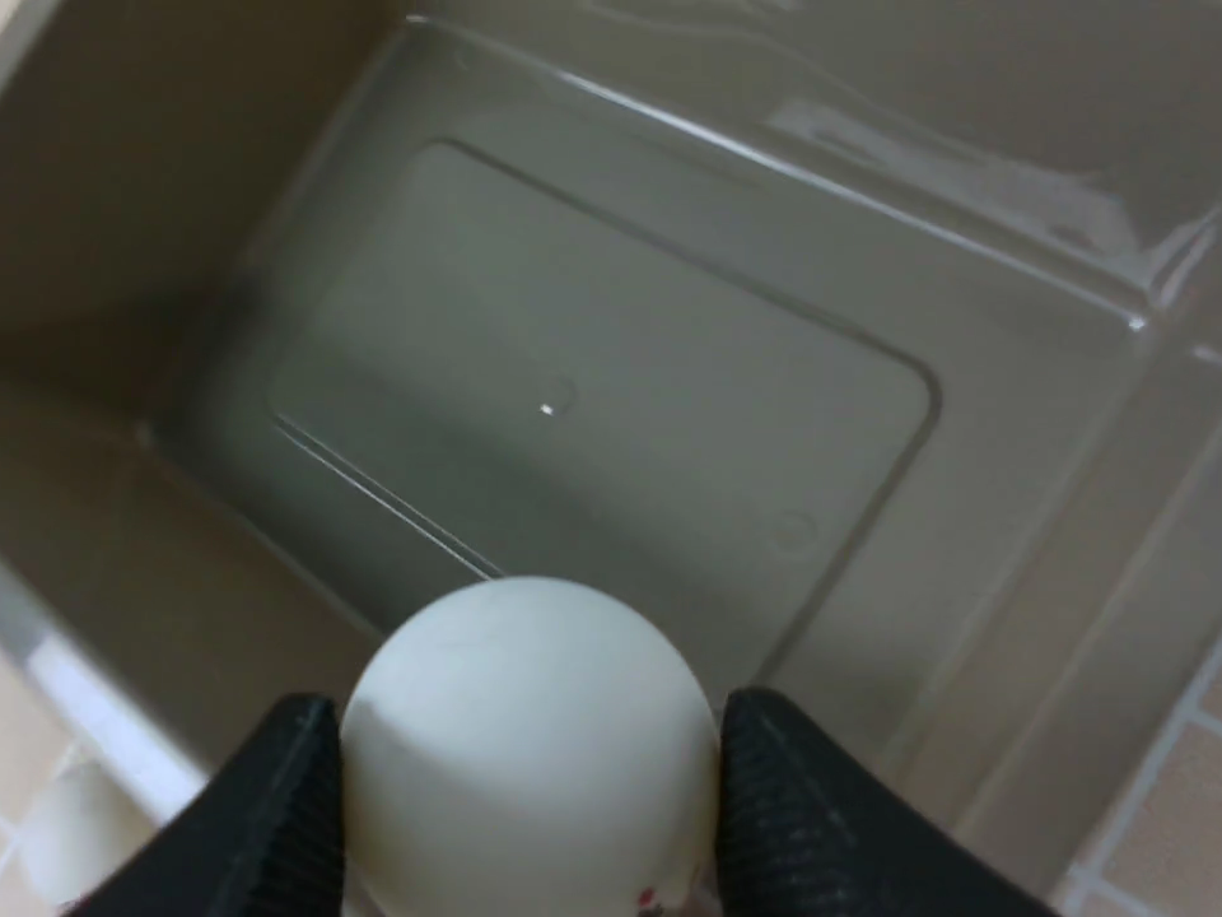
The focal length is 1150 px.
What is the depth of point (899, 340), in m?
0.276
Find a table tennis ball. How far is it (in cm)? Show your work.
Pixel: (526, 721)
Opposite edges: (343, 747), (716, 747)
Apparent size = 716 - 343 = 373 px
Real size: about 3.6 cm
Depth = focal length * real size / apparent size = 1150 * 3.6 / 373 = 11.1 cm
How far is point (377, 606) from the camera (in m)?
0.315
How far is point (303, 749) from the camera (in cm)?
10.2
